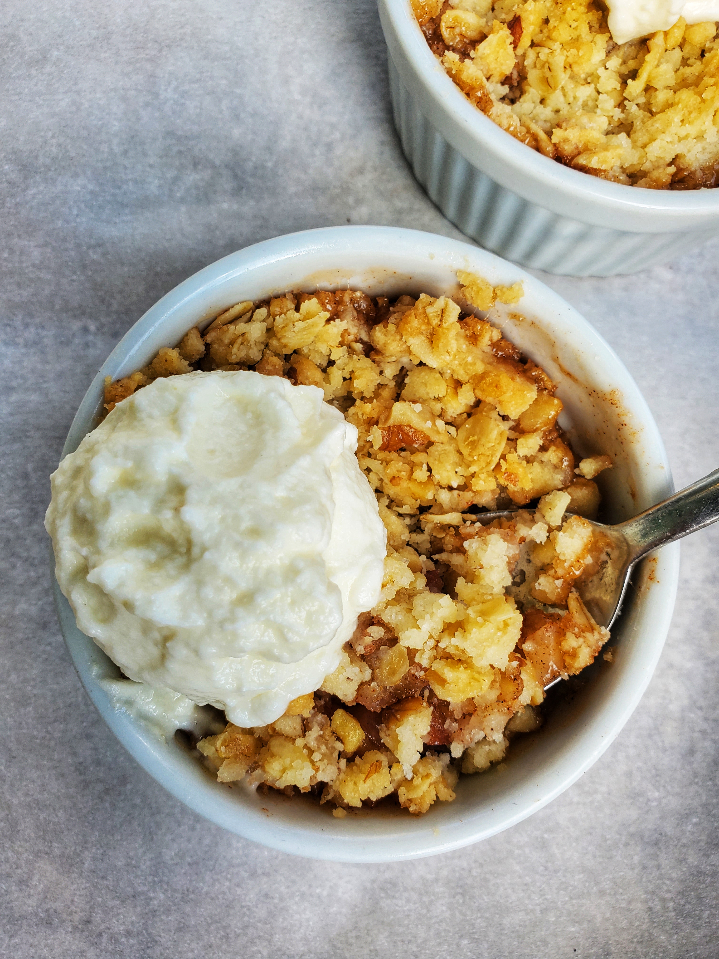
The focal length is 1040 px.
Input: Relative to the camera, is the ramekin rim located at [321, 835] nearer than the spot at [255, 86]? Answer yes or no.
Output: Yes
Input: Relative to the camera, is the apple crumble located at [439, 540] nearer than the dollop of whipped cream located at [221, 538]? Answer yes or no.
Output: No
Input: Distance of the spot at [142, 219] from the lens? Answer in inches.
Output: 8.1 in
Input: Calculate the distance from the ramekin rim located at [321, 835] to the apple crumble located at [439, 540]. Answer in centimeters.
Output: 4.9 cm
